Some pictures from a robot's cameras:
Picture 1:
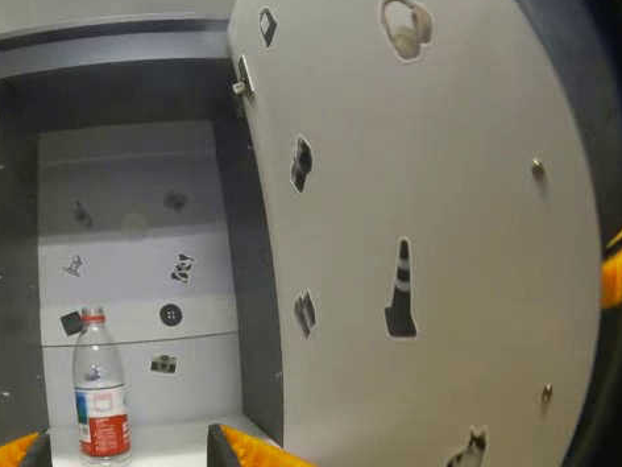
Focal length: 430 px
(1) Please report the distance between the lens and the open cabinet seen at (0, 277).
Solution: It's roughly 41.7 centimetres from the lens.
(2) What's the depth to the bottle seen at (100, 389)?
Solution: That's 40.2 centimetres.
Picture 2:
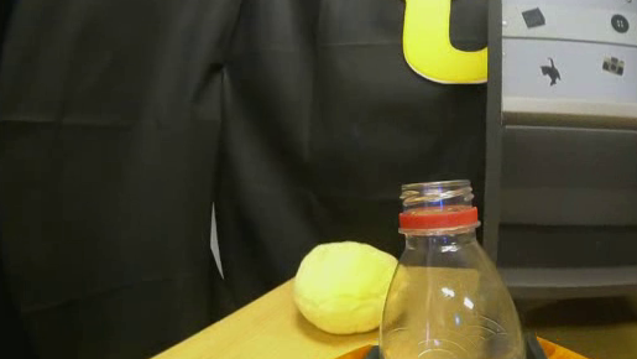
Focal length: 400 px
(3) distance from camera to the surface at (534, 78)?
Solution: Somewhere near 57.0 centimetres.
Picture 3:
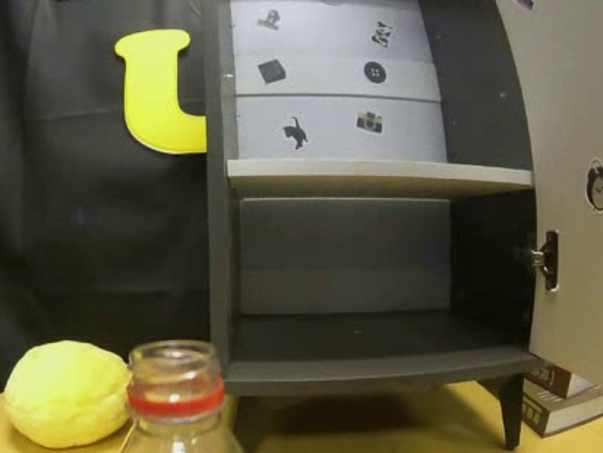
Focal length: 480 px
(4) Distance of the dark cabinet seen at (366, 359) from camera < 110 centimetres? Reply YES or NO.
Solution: YES
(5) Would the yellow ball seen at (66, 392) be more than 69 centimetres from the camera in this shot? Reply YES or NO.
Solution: NO
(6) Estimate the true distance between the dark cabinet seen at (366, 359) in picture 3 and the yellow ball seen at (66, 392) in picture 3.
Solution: Looks like 33.6 centimetres.
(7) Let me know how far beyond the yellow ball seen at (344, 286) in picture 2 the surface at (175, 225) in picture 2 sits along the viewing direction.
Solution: Just about 49.0 centimetres.
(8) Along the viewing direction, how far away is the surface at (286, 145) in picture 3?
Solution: Maybe 69.3 centimetres.
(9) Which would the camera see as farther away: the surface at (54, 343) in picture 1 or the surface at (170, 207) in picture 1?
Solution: The surface at (170, 207) in picture 1 is more distant.
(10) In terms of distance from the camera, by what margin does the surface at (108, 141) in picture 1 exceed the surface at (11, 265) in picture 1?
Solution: 24.1 centimetres, approximately.
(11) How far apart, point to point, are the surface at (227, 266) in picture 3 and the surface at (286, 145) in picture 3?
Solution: I'd say 32.5 centimetres.
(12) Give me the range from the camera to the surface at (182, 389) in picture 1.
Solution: About 63.5 centimetres from the camera.
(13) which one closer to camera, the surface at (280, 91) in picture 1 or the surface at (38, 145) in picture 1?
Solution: The surface at (280, 91) in picture 1 is in front.
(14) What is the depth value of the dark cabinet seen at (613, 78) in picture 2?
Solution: Depth: 50.6 centimetres.
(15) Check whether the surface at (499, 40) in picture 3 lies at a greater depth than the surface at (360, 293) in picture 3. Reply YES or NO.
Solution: NO
